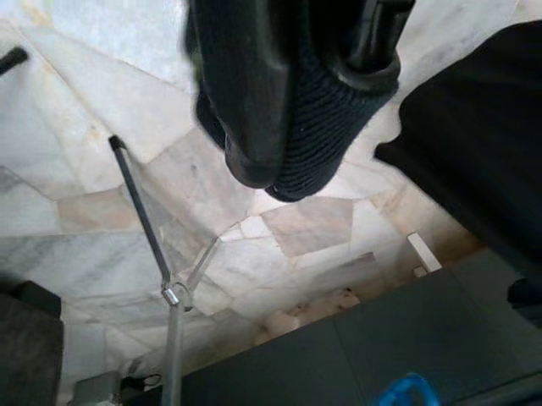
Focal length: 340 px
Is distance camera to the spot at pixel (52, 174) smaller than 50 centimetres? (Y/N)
N
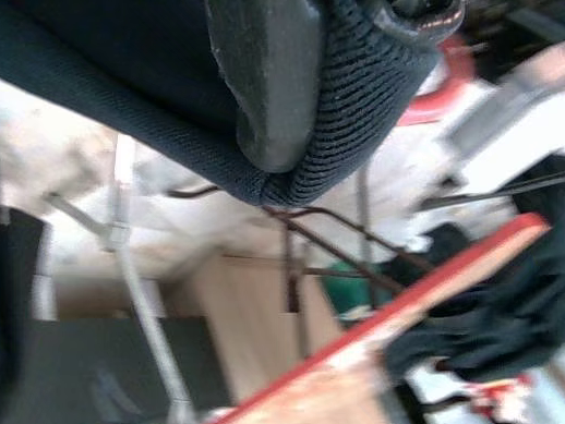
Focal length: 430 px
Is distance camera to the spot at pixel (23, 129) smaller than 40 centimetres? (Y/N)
N
